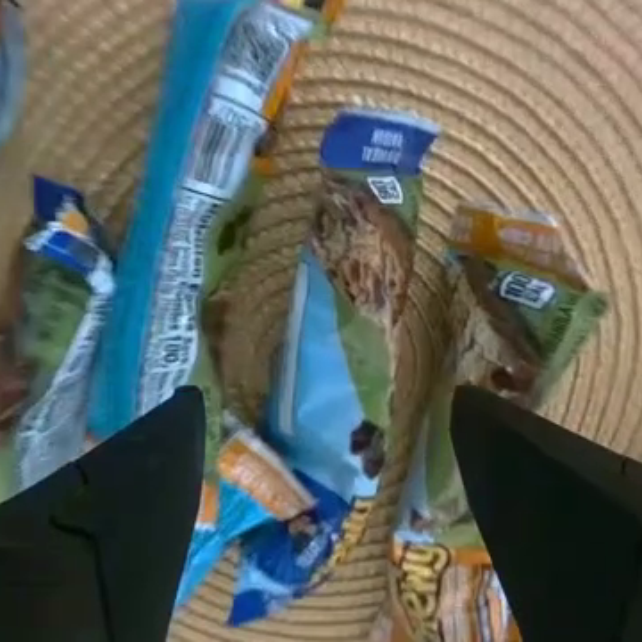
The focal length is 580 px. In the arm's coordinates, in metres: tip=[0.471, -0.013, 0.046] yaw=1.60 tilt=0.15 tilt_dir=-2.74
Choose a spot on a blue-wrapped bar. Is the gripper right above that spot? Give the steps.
Blue-wrapped bar: at (327, 339)
Where the gripper would land: (339, 372)
Gap right in the picture ≈ -0.003 m
Gap up in the picture ≈ 0.007 m
Picture right, in the arm's axes = (cos(yaw), sin(yaw)) = (cos(1.60), sin(1.60)) = (-0.029, 1.000)
Picture up, in the arm's axes = (-sin(yaw), cos(yaw)) = (-1.000, -0.029)
Move = gap right × picture right + gap up × picture up = -0.003 × (-0.029, 1.000) + 0.007 × (-1.000, -0.029) = (-0.007, -0.003) m
Goal = tip + move = (0.471, -0.013) + (-0.007, -0.003) = (0.464, -0.016) m
Distance to move = √((-0.007)² + (-0.003)²) = 0.008 m
Lined up (within 0.02 m)? 0.008 < 0.02, so yes
